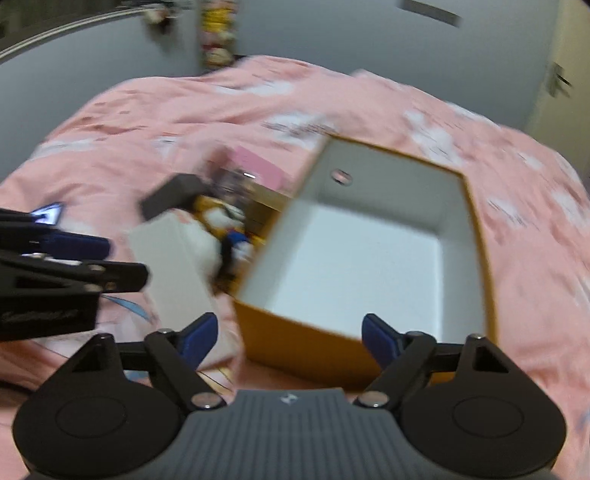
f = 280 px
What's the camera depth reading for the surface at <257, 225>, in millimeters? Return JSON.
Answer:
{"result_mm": 333}
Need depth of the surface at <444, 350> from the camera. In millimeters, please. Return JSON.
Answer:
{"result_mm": 80}
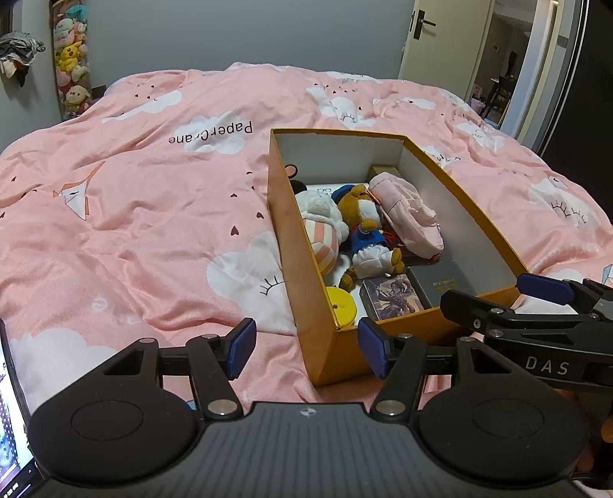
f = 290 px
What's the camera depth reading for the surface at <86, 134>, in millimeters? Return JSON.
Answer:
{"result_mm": 403}
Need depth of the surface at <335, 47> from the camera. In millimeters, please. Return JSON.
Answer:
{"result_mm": 1569}
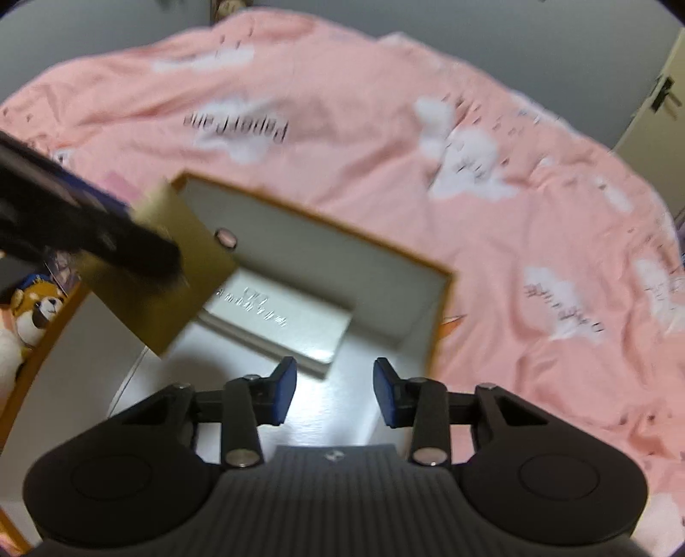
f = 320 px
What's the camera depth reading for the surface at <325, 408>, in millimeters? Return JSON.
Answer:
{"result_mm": 240}
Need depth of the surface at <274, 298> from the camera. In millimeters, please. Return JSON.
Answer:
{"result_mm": 267}
